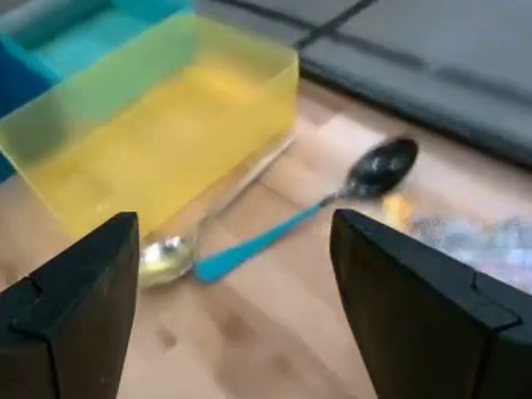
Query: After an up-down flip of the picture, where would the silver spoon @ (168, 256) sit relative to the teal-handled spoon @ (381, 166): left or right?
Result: left
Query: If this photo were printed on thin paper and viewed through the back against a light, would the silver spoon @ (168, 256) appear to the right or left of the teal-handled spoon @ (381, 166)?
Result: right
